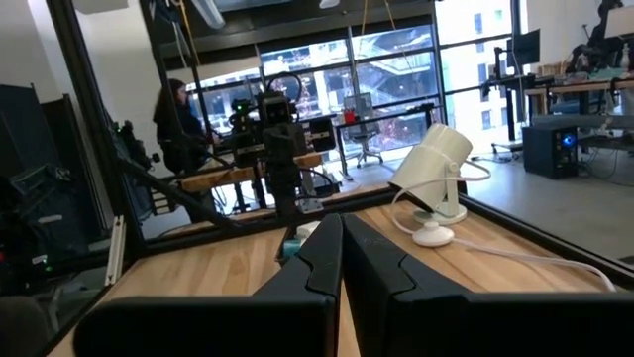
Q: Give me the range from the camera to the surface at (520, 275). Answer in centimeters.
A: 41.9cm, roughly.
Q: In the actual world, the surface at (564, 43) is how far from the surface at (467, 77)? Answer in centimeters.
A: Just about 106.6cm.
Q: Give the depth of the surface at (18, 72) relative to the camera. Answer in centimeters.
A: 293.3cm, roughly.
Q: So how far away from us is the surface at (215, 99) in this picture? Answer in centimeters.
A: Looks like 372.6cm.
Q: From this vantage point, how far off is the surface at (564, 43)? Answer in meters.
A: Maybe 3.667m.
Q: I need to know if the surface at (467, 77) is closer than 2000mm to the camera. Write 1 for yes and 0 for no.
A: 0
